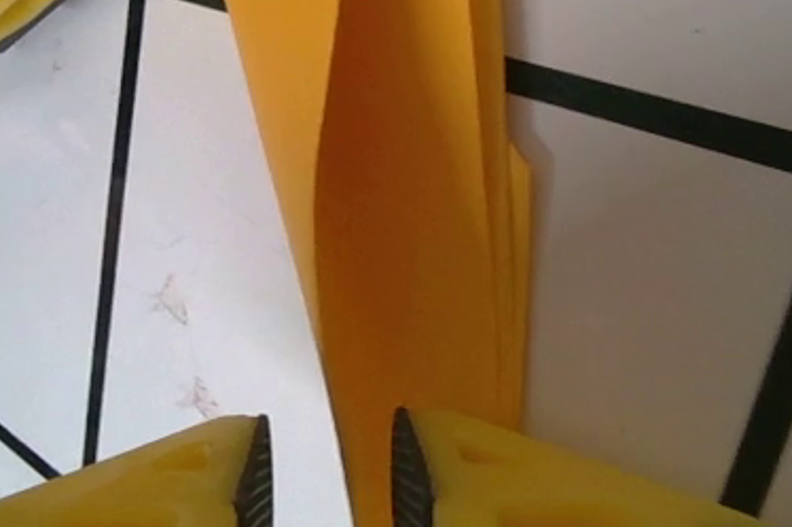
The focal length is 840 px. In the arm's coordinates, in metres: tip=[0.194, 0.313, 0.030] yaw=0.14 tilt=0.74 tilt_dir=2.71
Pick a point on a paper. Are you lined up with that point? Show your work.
Paper: at (382, 53)
Where the gripper would land if it went straight down: (416, 403)
Offset right in the image: about -0.003 m
Offset up in the image: about 0.044 m
Image right, in the arm's axes = (cos(yaw), sin(yaw)) = (cos(0.14), sin(0.14)) = (0.990, 0.140)
Image up, in the arm's axes = (-sin(yaw), cos(yaw)) = (-0.140, 0.990)
Move = offset right * image right + offset up * image up = -0.003 * (0.990, 0.140) + 0.044 * (-0.140, 0.990) = (-0.009, 0.043) m
Target = tip + move = (0.194, 0.313) + (-0.009, 0.043) = (0.185, 0.356) m
Length of the move = sqrt((-0.009)^2 + 0.043^2) = 0.044 m
Lined up (within 0.02 m)? 0.044 >= 0.02, so no
